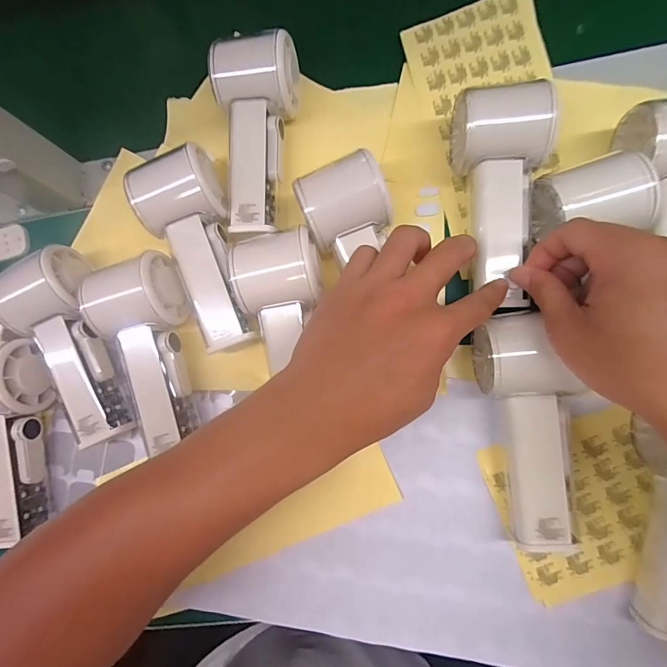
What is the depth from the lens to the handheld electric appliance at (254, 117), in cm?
29.7
